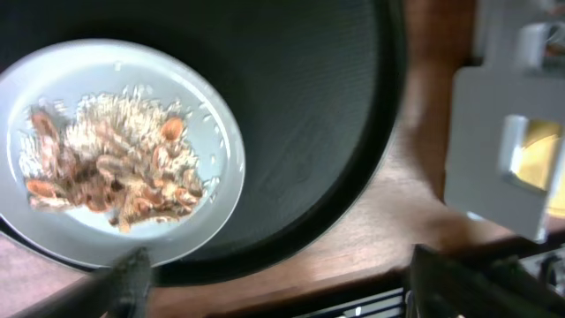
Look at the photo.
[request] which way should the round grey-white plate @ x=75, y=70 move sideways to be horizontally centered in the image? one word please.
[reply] right
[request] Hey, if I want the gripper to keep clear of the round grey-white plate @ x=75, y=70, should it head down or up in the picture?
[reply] down
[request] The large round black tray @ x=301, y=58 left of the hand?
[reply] no
